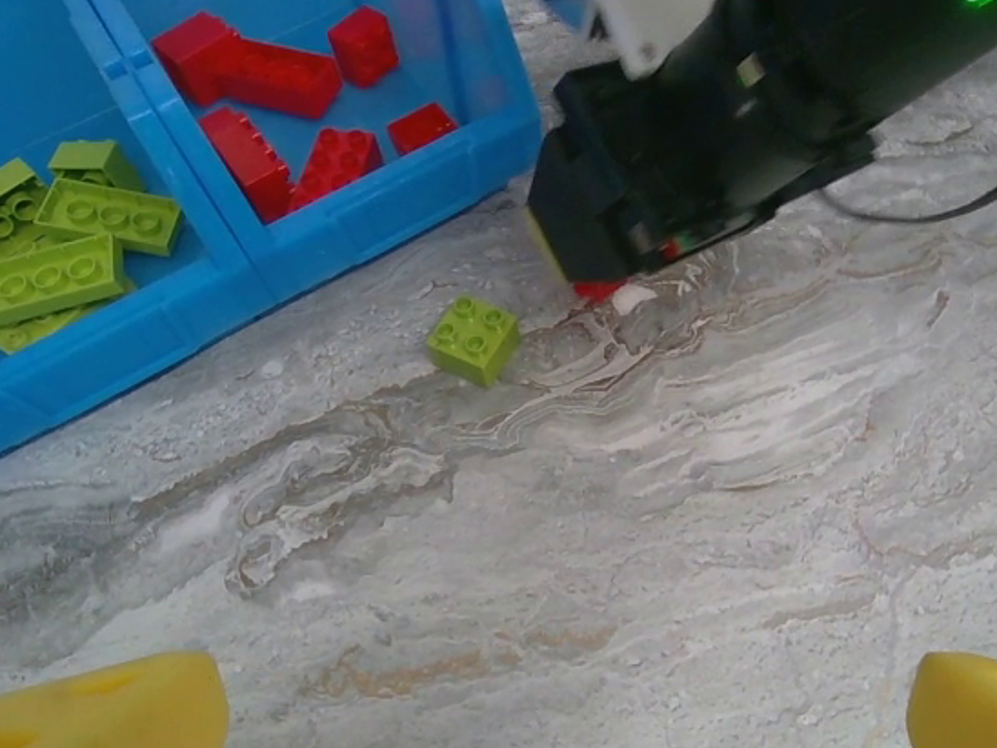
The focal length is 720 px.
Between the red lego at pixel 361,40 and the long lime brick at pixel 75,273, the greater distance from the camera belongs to the red lego.
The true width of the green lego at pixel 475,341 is 3.5 centimetres.
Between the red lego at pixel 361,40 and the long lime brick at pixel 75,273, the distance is 20.6 centimetres.
